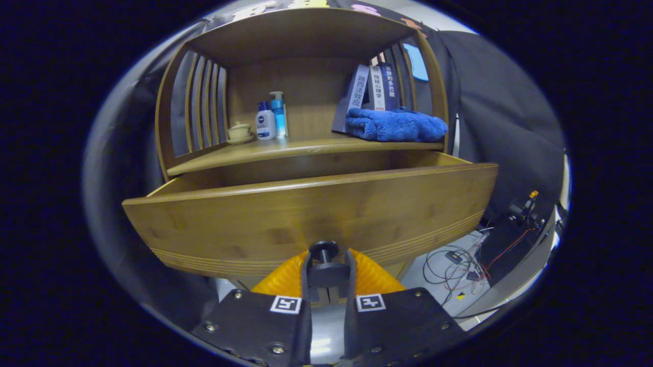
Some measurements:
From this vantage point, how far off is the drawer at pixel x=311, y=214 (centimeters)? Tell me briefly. Measured from the camera, the drawer at pixel x=311, y=214 is 12.8 cm away.
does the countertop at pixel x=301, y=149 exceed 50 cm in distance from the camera No.
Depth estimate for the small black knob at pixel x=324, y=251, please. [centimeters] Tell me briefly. The small black knob at pixel x=324, y=251 appears at a camera distance of 13.2 cm.
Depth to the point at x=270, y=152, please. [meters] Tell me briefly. Along the camera's viewing axis, the point at x=270, y=152 is 0.222 m out.
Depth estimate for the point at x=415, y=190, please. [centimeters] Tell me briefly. From where the picture was taken, the point at x=415, y=190 is about 13.8 cm away.
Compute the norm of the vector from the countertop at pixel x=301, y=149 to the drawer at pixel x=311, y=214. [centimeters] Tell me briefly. The distance from the countertop at pixel x=301, y=149 to the drawer at pixel x=311, y=214 is 13.6 cm.
